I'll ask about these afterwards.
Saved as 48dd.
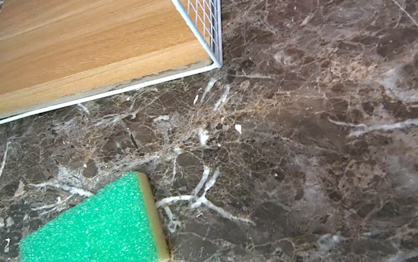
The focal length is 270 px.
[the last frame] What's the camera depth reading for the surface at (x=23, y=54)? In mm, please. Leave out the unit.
348
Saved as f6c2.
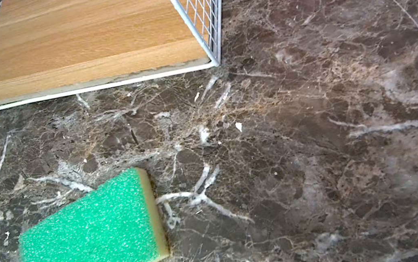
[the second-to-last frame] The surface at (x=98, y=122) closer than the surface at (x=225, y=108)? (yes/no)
No.
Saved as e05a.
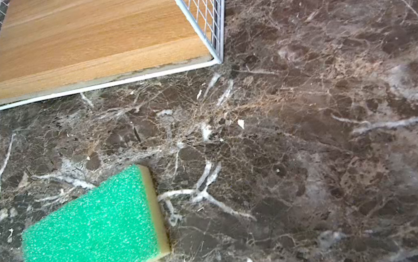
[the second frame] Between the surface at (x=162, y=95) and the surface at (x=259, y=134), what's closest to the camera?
surface at (x=259, y=134)
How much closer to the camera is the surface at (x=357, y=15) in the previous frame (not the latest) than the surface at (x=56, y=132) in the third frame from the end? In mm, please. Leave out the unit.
95
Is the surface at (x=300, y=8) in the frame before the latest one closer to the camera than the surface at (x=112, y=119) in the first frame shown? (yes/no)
Yes.
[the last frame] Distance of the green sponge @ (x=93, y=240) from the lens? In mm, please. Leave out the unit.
218
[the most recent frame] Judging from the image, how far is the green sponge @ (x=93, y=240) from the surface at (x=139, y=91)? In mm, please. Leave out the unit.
130
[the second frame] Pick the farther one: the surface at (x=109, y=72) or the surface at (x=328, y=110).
surface at (x=109, y=72)
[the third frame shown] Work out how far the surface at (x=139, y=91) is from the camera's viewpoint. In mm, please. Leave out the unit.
279
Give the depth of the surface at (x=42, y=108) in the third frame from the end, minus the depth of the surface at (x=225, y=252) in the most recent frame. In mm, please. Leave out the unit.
121
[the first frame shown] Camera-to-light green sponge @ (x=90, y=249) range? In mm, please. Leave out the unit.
218
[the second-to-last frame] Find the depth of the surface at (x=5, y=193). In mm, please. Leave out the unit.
304
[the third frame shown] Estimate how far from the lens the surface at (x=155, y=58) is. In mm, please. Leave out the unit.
262
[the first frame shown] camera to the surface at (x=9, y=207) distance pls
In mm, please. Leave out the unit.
297
